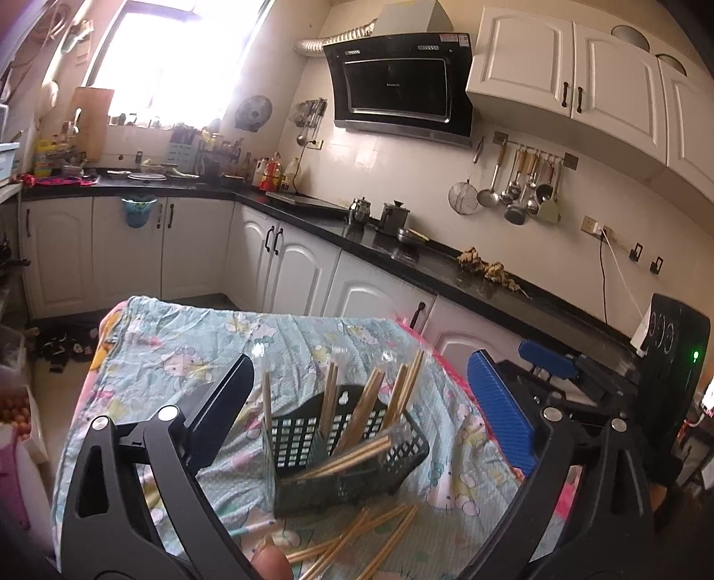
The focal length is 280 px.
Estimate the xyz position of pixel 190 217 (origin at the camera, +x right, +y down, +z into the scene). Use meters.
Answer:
(-0.868, -0.347, 1.223)

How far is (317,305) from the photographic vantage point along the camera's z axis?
1.10m

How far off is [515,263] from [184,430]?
1.32 m

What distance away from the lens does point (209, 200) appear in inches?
49.90

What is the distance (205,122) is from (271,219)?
42.55 inches

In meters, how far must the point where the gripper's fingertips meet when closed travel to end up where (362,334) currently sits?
0.57

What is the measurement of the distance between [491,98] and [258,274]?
135.0cm

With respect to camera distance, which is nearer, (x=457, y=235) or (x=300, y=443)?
(x=300, y=443)

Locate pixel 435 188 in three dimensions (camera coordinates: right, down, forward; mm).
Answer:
(400, -489, 1300)

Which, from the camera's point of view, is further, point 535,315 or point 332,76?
point 332,76

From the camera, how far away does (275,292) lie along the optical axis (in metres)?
1.27

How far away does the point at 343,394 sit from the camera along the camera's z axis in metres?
0.28

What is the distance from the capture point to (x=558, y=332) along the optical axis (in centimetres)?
63.7

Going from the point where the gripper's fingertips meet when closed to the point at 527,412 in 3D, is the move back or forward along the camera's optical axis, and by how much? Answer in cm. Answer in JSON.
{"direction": "back", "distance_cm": 6.0}

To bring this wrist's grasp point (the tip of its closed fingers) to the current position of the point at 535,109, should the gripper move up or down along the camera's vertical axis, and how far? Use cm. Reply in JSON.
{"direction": "up", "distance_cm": 70.5}

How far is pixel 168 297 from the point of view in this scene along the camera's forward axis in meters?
1.30

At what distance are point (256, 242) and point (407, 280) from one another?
83.5cm

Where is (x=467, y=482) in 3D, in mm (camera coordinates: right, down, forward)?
(178, 318, 331)

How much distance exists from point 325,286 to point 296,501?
87.7 cm

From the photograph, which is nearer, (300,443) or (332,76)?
(300,443)

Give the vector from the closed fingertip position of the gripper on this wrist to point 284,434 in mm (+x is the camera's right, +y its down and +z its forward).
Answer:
(-80, 131, 134)

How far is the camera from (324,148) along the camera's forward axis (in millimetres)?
1712

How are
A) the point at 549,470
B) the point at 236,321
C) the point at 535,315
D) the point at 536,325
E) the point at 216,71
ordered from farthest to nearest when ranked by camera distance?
the point at 216,71 > the point at 535,315 > the point at 536,325 > the point at 236,321 > the point at 549,470

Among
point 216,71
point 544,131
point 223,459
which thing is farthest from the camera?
point 216,71

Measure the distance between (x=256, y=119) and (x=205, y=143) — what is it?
45.3 cm

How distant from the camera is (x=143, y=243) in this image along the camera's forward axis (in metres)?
1.05

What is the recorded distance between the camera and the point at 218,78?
1.36m
